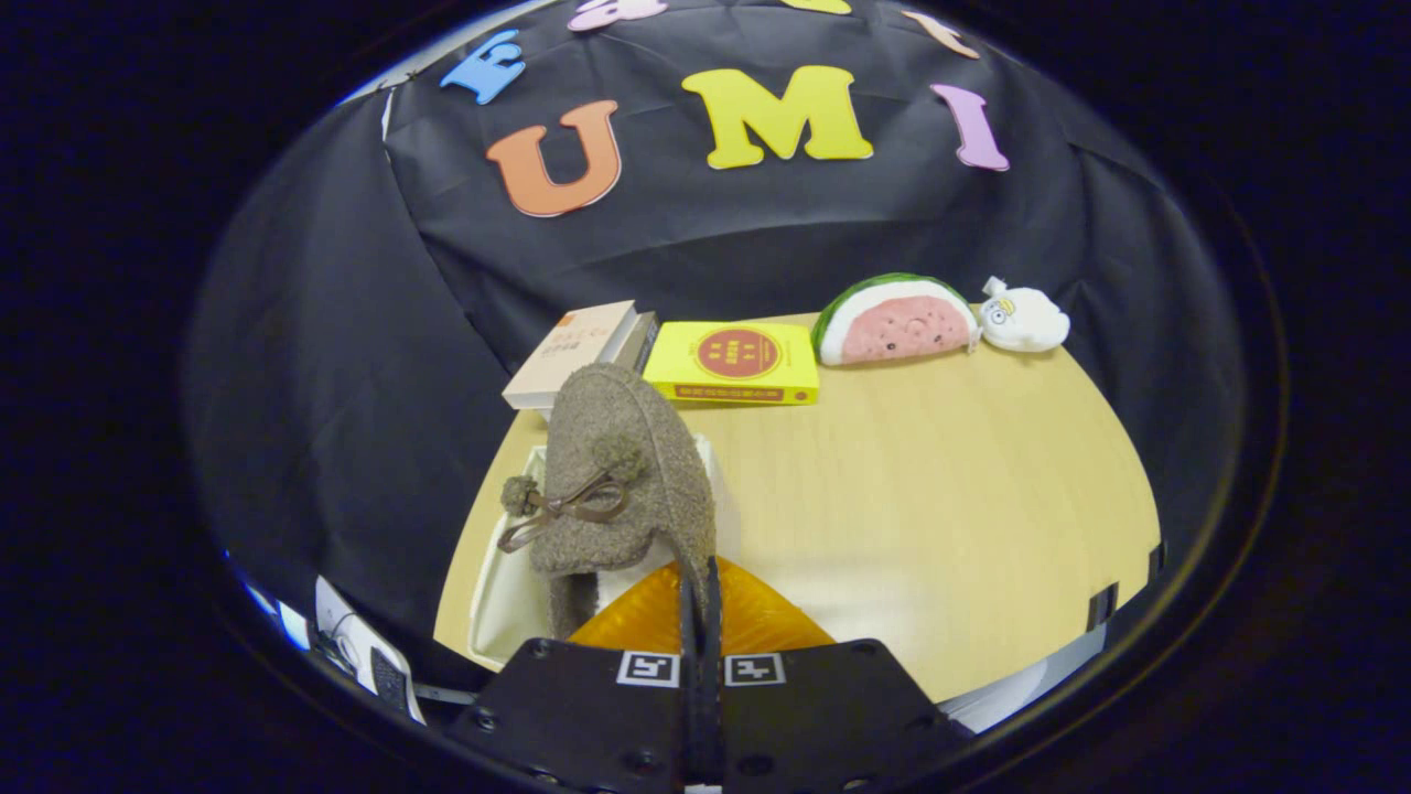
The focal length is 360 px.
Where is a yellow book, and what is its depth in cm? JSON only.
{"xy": [722, 362], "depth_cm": 54.8}
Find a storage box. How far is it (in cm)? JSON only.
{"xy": [512, 588], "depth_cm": 24.5}
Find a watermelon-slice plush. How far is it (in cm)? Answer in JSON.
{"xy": [898, 318], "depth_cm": 49.9}
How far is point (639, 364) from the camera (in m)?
0.602
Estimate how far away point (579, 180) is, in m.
0.602
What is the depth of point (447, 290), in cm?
72.6
